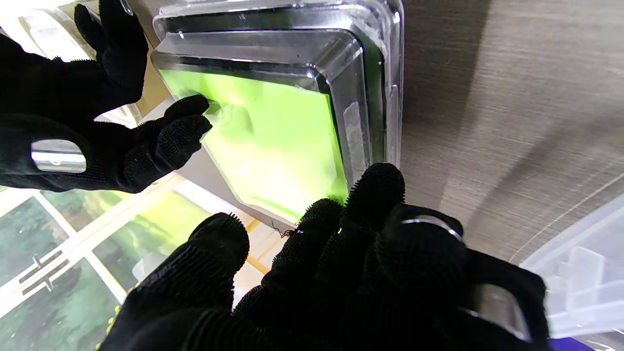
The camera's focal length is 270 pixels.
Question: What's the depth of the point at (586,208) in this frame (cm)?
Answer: 12.0 cm.

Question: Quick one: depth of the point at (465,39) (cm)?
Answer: 10.4 cm.

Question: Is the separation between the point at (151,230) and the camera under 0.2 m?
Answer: No.

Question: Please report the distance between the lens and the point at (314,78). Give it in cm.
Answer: 9.8 cm.

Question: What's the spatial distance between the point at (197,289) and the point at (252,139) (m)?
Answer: 0.099 m.

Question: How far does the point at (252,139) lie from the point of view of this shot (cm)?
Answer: 15.1 cm.

